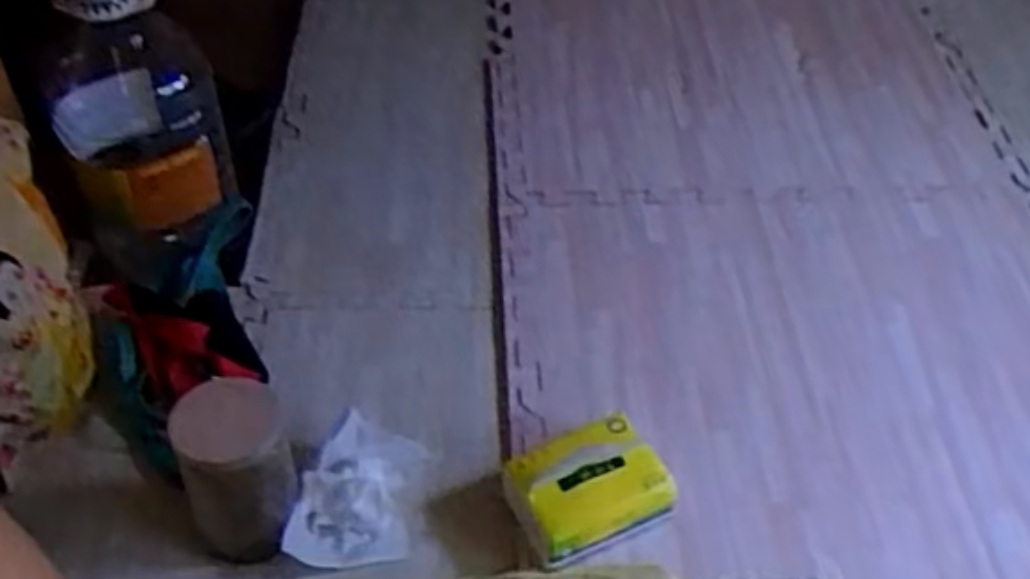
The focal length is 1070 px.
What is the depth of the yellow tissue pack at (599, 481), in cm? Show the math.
Edges: (519, 524), (658, 454)
Real span: about 12.6 cm
Apparent span = sqrt((658 - 519)^2 + (524 - 454)^2) = 156 px
Depth = focal length * real span / apparent span = 1070 * 12.6 / 156 = 86.4 cm
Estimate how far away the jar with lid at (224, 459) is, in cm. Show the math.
Edges: (212, 378), (262, 559)
Real span: about 14.6 cm
Apparent span = sqrt((262 - 212)^2 + (559 - 378)^2) = 188 px
Depth = focal length * real span / apparent span = 1070 * 14.6 / 188 = 83.1 cm
